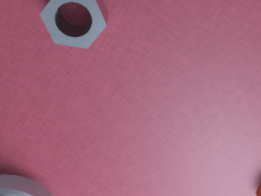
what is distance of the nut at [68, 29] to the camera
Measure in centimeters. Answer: 28.6
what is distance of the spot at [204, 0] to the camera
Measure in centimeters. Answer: 28.4
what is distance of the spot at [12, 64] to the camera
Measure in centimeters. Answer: 31.5
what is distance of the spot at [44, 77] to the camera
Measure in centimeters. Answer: 32.0
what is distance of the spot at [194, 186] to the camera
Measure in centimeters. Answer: 37.8
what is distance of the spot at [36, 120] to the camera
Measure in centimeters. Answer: 34.3
